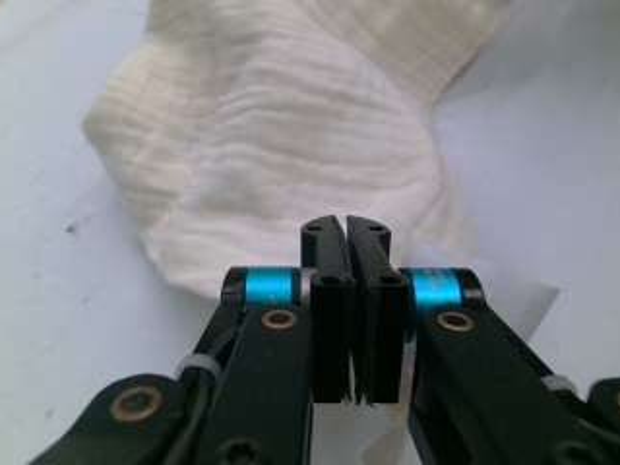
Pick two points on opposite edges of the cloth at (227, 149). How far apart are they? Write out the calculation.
Actual span ≈ 15.8 cm
Edge pixels: (95, 149), (434, 149)
Span in pixels = 434 - 95 = 339 px
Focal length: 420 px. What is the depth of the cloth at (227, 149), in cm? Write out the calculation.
Depth = focal length * actual span / span in pixels = 420 * 15.8 / 339 = 19.6 cm
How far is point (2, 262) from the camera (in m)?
0.206
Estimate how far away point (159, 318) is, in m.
0.181
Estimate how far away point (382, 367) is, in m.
0.081
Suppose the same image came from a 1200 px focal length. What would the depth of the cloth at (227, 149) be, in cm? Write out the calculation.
Depth = focal length * actual span / span in pixels = 1200 * 15.8 / 339 = 55.9 cm
